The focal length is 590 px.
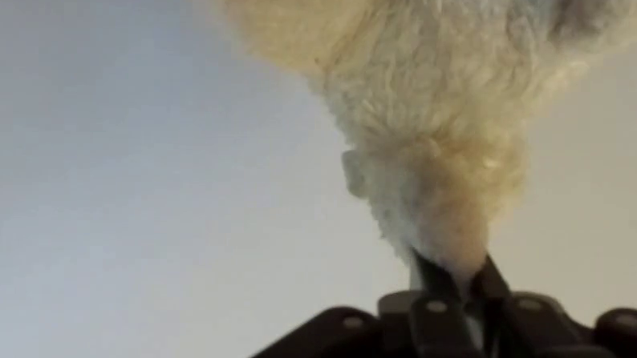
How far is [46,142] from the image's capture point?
438 millimetres

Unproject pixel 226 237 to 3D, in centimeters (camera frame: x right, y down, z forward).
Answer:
(-6.9, 4.4, 44.1)

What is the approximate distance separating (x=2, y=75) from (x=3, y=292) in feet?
0.536

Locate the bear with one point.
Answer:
(430, 78)

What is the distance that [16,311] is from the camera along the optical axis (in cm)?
45.8

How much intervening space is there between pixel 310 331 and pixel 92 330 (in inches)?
15.62

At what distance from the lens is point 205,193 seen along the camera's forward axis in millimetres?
436

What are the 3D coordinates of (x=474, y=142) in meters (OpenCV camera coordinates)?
(0.044, -0.010, 0.167)

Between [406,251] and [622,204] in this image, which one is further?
[622,204]

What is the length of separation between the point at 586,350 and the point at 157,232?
0.382 metres

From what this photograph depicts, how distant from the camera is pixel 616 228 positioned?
422 mm

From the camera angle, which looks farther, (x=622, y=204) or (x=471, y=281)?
(x=622, y=204)

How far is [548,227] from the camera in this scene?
422mm

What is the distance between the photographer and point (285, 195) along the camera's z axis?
43.5cm

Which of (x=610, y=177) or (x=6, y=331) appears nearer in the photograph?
(x=610, y=177)

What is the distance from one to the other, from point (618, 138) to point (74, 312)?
0.423 meters

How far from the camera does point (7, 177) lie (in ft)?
1.452

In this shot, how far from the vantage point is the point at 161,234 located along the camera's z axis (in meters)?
0.443
